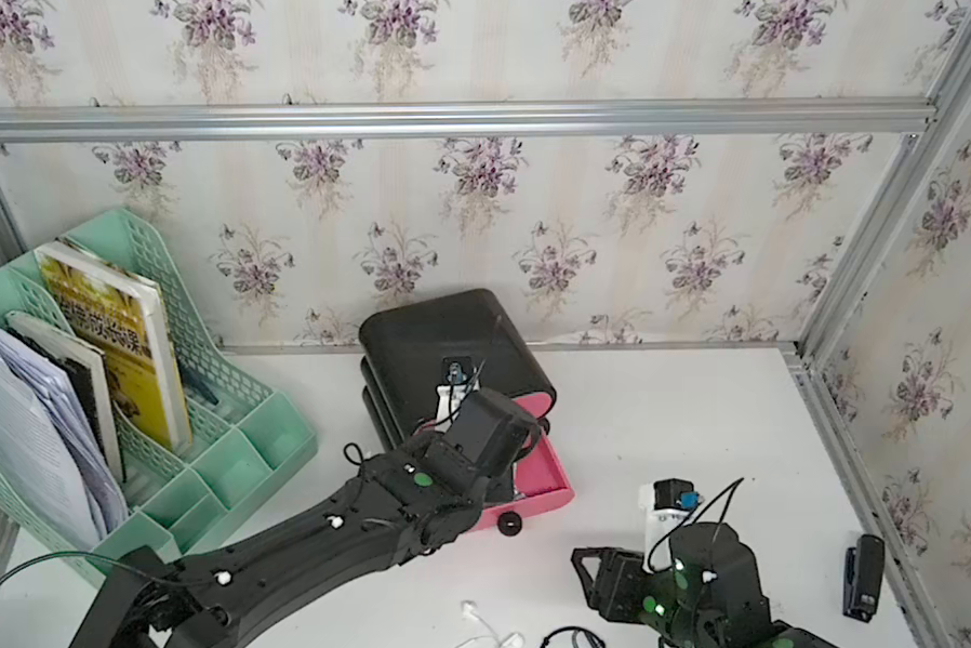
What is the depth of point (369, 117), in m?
0.981
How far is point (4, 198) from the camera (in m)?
1.047
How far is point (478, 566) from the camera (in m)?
0.943
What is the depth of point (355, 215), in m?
1.098
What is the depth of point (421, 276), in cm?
118.0
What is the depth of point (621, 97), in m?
0.973
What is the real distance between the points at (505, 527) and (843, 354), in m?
0.659
